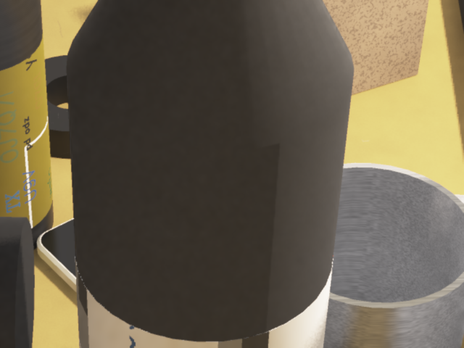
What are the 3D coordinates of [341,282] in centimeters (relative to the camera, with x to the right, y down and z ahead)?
(5.1, 5.1, 65.4)

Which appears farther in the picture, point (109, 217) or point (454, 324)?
point (454, 324)

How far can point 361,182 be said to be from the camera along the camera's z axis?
615mm

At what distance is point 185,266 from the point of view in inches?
16.59

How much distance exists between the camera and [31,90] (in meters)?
0.641

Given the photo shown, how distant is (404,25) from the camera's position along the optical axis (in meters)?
0.796

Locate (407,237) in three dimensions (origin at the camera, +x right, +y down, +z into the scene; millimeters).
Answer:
(79, 29, 627)

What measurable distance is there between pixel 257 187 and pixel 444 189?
0.213 m

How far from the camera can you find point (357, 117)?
31.21 inches

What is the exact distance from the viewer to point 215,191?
0.402 metres

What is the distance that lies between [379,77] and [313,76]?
1.364 feet

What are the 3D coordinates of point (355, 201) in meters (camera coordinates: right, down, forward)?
(0.055, 0.012, 0.622)

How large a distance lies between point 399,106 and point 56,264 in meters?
0.235

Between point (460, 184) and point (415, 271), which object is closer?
point (415, 271)

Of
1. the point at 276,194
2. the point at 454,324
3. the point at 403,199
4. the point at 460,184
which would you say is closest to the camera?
the point at 276,194

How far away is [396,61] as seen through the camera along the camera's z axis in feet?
2.659

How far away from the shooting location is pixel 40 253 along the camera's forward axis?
69.0cm

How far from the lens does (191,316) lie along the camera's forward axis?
1.426ft

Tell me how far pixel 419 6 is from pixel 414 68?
0.146ft

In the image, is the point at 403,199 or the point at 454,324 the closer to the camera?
the point at 454,324

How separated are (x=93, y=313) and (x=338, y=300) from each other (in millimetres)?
122

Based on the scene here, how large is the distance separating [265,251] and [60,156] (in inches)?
13.73

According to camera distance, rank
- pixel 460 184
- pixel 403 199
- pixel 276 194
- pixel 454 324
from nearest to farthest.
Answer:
1. pixel 276 194
2. pixel 454 324
3. pixel 403 199
4. pixel 460 184
